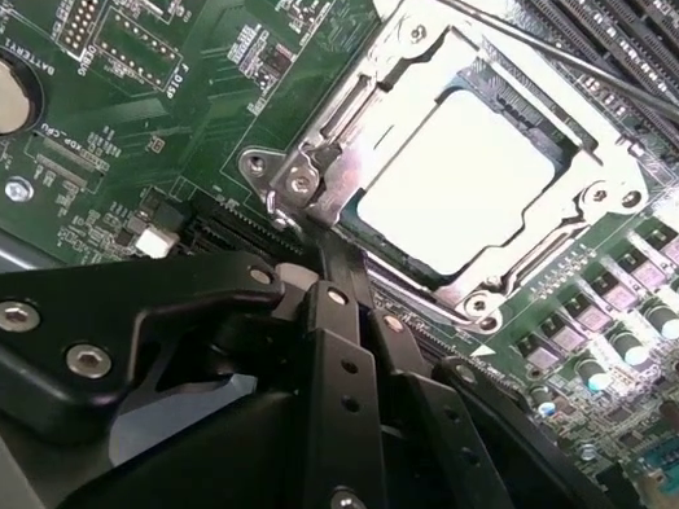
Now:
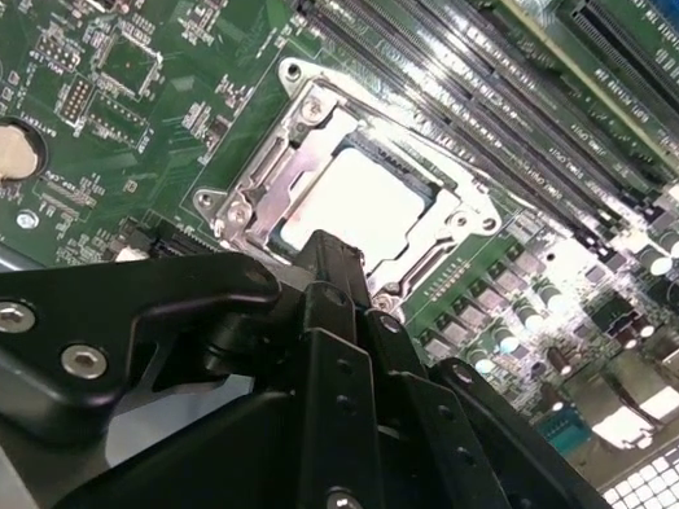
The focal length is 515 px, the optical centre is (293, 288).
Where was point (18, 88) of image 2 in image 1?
[1, 3]
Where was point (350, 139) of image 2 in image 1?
[462, 78]
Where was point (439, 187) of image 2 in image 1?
[577, 147]
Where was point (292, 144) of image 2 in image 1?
[381, 85]
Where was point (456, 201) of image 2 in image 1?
[597, 167]
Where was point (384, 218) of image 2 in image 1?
[497, 189]
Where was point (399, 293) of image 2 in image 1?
[502, 289]
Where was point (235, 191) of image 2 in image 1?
[297, 151]
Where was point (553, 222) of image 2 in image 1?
out of view
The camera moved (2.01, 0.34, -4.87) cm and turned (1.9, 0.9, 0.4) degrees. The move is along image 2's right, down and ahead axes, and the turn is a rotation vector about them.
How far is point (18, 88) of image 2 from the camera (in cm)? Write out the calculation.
Match in image 1: (1, 3)
Lens distortion: small
With the camera's turn undone = (1, 3) rotated by (-1.9, -0.9, -0.4) degrees = (-6, 25)
Shift in y = 25 - 88 = -63 px
Pixels from centre = 25 - 288 = -263 px
Depth = (focal length * move down - pixels from centre * move ahead) / shift = (515 * 0.34 - (-263) * (-4.87)) / (-63) = (175.1 - 1280.81) / (-63) = -1105.71 / (-63) = 17.6 cm
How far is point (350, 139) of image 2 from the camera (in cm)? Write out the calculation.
Match in image 1: (462, 78)
Lens distortion: small
With the camera's turn undone = (462, 78) rotated by (-1.9, -0.9, -0.4) degrees = (450, 98)
Shift in x = 450 - 350 = 100 px
Pixels from centre = 450 - 293 = 157 px
Depth = (focal length * move right - pixels from centre * move ahead) / shift = (515 * 2.01 - 157 * (-4.87)) / 100 = (1035.15 - (-764.59)) / 100 = 1799.74 / 100 = 18.0 cm
